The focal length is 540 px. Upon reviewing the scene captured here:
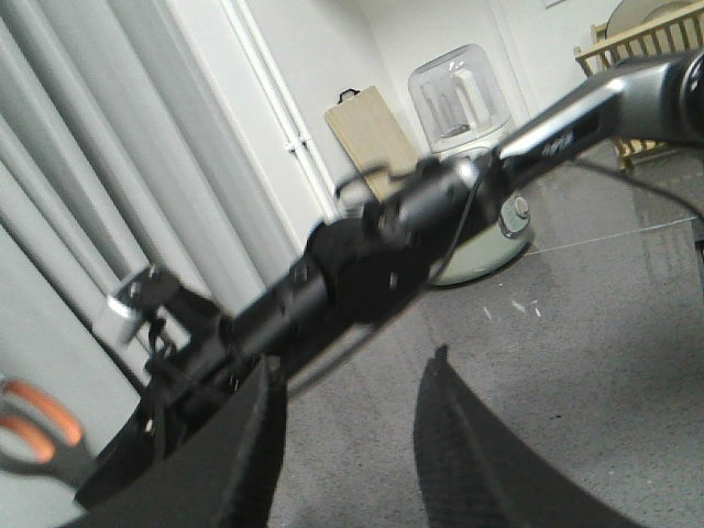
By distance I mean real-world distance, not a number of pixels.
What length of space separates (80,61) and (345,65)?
2.274 ft

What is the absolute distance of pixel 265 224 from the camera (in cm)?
102.3

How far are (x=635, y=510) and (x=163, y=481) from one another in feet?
1.68

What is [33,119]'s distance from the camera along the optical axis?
2.368ft

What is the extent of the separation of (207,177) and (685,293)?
29.16 inches

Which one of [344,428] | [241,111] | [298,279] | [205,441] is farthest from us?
[241,111]

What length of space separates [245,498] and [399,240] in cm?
25.0

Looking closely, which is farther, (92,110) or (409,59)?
(409,59)

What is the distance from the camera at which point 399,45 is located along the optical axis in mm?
1519

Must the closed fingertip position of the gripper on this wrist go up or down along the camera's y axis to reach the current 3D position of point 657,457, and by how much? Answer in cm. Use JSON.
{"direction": "down", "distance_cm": 16.4}

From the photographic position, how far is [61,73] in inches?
29.95

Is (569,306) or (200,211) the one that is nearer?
(569,306)

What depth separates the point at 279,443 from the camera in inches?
4.45

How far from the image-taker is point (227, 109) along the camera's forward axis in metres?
1.00

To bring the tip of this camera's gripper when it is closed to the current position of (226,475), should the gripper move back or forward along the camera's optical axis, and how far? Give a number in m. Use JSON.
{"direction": "back", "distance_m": 0.037}

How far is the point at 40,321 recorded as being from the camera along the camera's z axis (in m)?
0.68

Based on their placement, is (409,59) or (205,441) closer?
(205,441)

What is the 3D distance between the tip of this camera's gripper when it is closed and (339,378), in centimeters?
78.3

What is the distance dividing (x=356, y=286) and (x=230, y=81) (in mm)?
798

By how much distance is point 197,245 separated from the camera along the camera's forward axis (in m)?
0.90

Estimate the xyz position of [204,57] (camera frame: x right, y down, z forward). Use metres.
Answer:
(-0.268, -0.332, 0.983)

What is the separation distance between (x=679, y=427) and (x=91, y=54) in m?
0.89

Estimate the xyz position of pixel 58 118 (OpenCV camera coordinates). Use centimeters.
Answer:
(-39.9, -16.8, 74.3)

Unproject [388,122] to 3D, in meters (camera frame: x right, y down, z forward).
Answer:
(0.094, -0.312, 1.413)

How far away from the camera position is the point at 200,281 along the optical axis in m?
0.87

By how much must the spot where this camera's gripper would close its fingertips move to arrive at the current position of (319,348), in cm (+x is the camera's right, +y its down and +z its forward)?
(-2.0, 3.3, 22.3)

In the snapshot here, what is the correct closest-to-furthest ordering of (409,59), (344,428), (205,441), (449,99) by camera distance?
(205,441) → (344,428) → (449,99) → (409,59)
